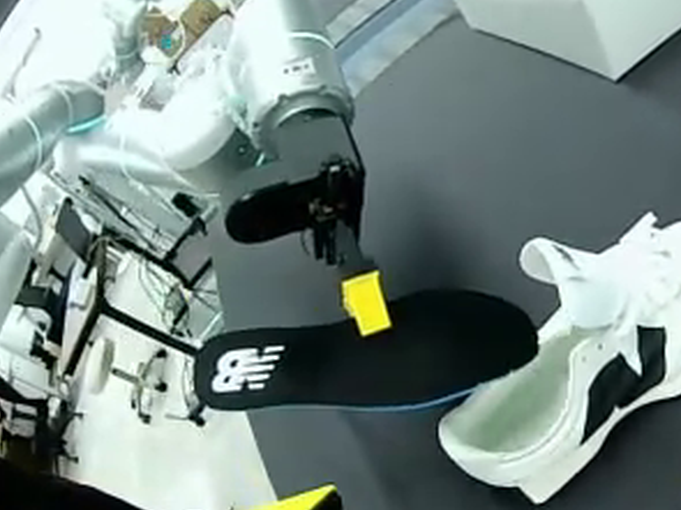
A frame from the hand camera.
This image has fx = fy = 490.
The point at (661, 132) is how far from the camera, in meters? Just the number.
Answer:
0.440
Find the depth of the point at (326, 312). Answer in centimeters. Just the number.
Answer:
65.6
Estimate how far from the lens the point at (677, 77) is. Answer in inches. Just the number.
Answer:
18.2
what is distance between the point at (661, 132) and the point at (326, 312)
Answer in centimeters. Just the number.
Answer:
47.6
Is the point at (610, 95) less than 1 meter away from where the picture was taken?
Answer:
yes
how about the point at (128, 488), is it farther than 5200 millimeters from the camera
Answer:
no
